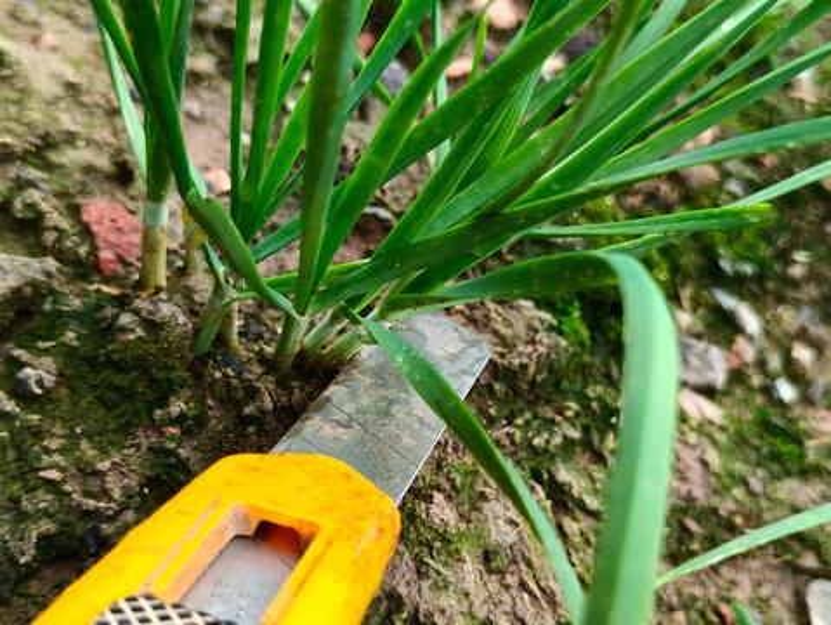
Can I get the width of the reddish stone at (113,235)?
11 millimeters

In terms of depth, which comes first from the camera: the narrow green leaf at (387,143) or the reddish stone at (113,235)?
[1] the narrow green leaf
[2] the reddish stone
1

